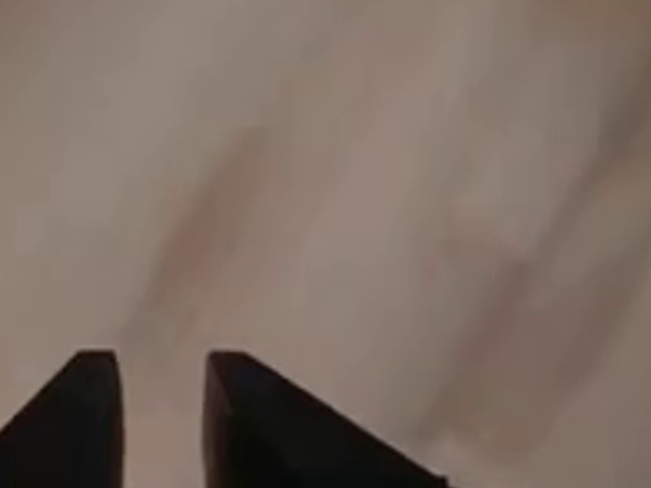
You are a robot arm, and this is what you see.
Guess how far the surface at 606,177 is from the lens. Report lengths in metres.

Around 0.504 metres.

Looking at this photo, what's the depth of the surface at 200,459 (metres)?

Around 0.429 metres.

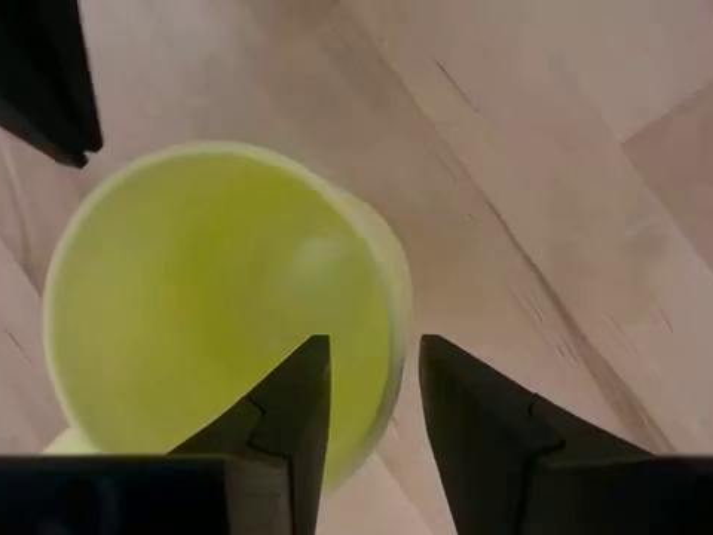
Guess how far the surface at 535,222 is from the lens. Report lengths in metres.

Around 0.180 metres.

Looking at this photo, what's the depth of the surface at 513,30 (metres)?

Around 0.176 metres.

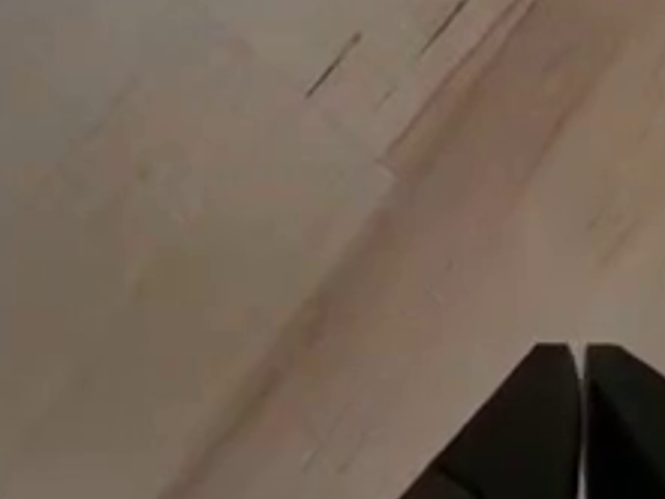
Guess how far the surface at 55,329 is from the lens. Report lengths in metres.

Around 0.151 metres.

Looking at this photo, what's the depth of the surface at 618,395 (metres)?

Around 0.086 metres.

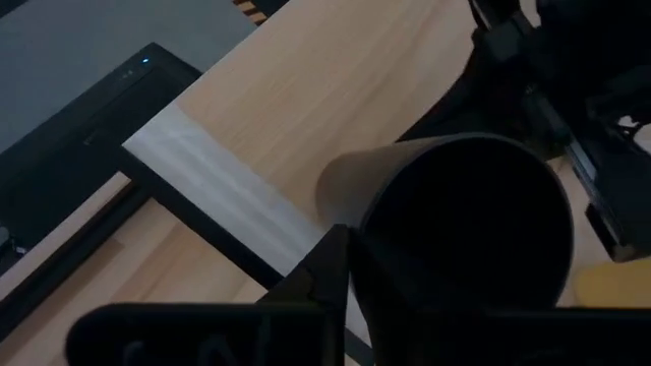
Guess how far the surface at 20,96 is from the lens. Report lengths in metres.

Around 1.037 metres.

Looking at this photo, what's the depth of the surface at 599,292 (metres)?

Around 0.416 metres.

